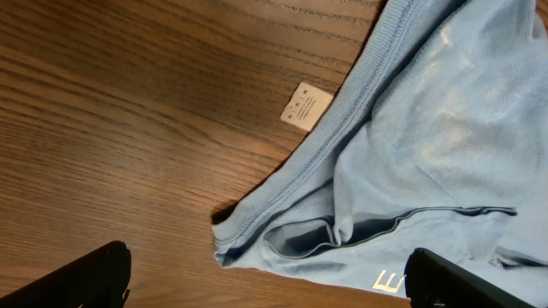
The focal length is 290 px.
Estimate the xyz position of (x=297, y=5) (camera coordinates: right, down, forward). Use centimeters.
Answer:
(1.2, -7.4, 14.6)

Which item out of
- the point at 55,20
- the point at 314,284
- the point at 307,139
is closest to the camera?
the point at 55,20

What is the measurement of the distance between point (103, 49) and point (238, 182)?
4.28 inches

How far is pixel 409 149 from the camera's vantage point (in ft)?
0.63

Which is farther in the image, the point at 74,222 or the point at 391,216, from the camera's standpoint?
the point at 391,216

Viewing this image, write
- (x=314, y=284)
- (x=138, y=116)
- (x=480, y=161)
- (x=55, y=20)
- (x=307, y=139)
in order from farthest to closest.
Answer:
1. (x=314, y=284)
2. (x=480, y=161)
3. (x=307, y=139)
4. (x=138, y=116)
5. (x=55, y=20)

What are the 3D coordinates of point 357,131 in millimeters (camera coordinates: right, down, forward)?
(53, -15, 187)

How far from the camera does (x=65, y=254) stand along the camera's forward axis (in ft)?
0.69

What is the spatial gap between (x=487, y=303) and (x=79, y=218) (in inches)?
8.71

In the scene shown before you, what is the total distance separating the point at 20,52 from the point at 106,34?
42mm

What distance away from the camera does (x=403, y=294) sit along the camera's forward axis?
1.002 feet

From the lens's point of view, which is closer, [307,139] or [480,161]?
[307,139]

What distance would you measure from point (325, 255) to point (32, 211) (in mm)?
206

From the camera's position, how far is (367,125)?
0.18 metres

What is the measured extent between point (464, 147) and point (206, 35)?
182 millimetres

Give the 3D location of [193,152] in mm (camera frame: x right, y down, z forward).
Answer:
(-50, -1, 181)

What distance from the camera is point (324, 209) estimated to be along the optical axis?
0.21m

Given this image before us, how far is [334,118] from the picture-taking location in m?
0.18

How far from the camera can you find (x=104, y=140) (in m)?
0.17

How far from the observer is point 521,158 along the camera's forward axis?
214 millimetres

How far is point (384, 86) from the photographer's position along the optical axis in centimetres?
17.5

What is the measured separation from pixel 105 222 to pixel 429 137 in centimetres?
22.6
